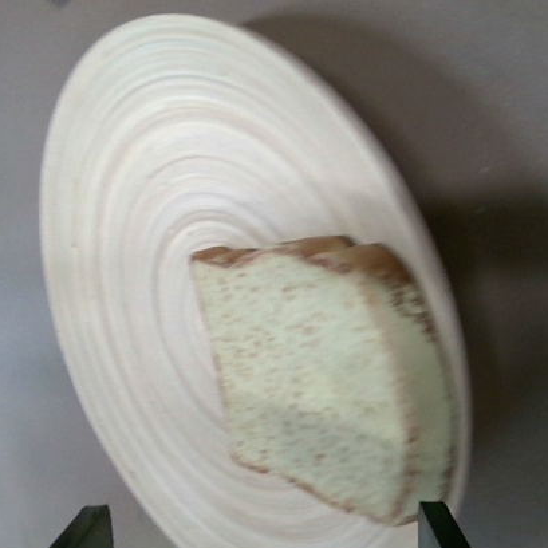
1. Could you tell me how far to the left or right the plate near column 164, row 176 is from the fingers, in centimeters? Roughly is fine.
Left: 6 cm.
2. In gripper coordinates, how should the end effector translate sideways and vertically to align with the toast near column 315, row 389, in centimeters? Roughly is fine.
Right: 2 cm and up: 3 cm.
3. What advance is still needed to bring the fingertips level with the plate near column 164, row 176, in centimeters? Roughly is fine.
About 12 cm.
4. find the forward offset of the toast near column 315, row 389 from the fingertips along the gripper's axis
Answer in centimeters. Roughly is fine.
About 4 cm.
